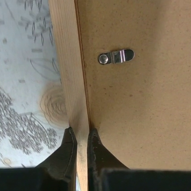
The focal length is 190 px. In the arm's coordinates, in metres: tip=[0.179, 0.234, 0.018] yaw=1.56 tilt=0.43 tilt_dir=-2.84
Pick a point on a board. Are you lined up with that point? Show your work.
Board: at (183, 111)
Going straight down, the gripper lands at: (85, 124)
Gap right in the picture: about 0.074 m
Gap up in the picture: about 0.017 m
Picture right, in the arm's axes = (cos(yaw), sin(yaw)) = (cos(1.56), sin(1.56)) = (0.011, 1.000)
Picture up, in the arm's axes = (-sin(yaw), cos(yaw)) = (-1.000, 0.011)
Move = gap right * picture right + gap up * picture up = 0.074 * (0.011, 1.000) + 0.017 * (-1.000, 0.011) = (-0.016, 0.074) m
Goal = tip + move = (0.179, 0.234) + (-0.016, 0.074) = (0.163, 0.308) m
Distance to move = sqrt((-0.016)^2 + 0.074^2) = 0.076 m
Lined up (within 0.02 m)? 0.076 >= 0.02, so no
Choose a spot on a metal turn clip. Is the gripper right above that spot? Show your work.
Metal turn clip: at (115, 57)
Going straight down, the gripper lands at: (85, 124)
Gap right in the picture: about 0.021 m
Gap up in the picture: about 0.056 m
Picture right, in the arm's axes = (cos(yaw), sin(yaw)) = (cos(1.56), sin(1.56)) = (0.011, 1.000)
Picture up, in the arm's axes = (-sin(yaw), cos(yaw)) = (-1.000, 0.011)
Move = gap right * picture right + gap up * picture up = 0.021 * (0.011, 1.000) + 0.056 * (-1.000, 0.011) = (-0.056, 0.022) m
Goal = tip + move = (0.179, 0.234) + (-0.056, 0.022) = (0.123, 0.256) m
Distance to move = sqrt((-0.056)^2 + 0.022^2) = 0.060 m
Lined up (within 0.02 m)? 0.060 >= 0.02, so no
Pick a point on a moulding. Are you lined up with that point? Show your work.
Moulding: at (69, 67)
Going straight down, the gripper lands at: (85, 124)
Gap right in the picture: about -0.008 m
Gap up in the picture: about 0.052 m
Picture right, in the arm's axes = (cos(yaw), sin(yaw)) = (cos(1.56), sin(1.56)) = (0.011, 1.000)
Picture up, in the arm's axes = (-sin(yaw), cos(yaw)) = (-1.000, 0.011)
Move = gap right * picture right + gap up * picture up = -0.008 * (0.011, 1.000) + 0.052 * (-1.000, 0.011) = (-0.052, -0.007) m
Goal = tip + move = (0.179, 0.234) + (-0.052, -0.007) = (0.127, 0.227) m
Distance to move = sqrt((-0.052)^2 + (-0.007)^2) = 0.052 m
Lined up (within 0.02 m)? 0.052 >= 0.02, so no
